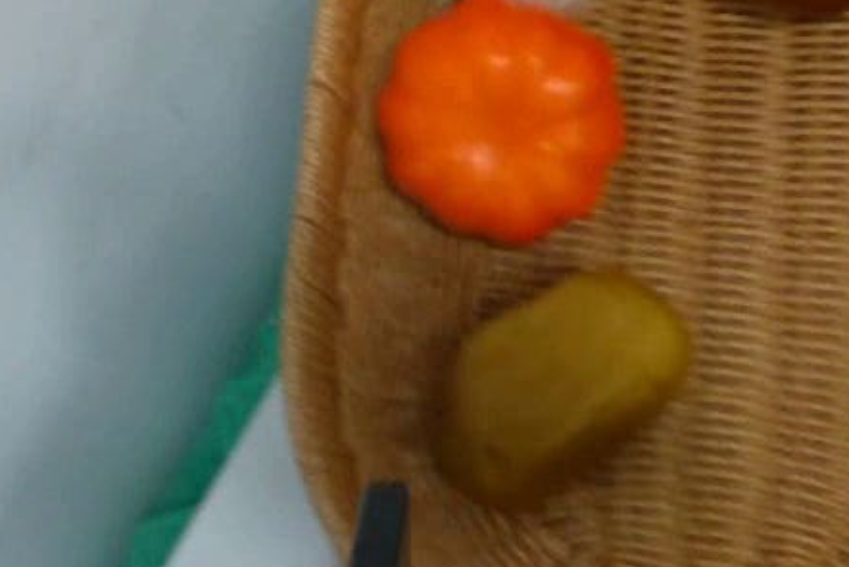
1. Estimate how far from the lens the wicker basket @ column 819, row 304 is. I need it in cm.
Depth: 40.8 centimetres.
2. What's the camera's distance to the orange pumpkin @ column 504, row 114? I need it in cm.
About 38.0 centimetres from the camera.
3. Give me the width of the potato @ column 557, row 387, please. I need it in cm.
That'd be about 6.0 centimetres.
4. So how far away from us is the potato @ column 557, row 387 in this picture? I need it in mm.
About 373 millimetres from the camera.
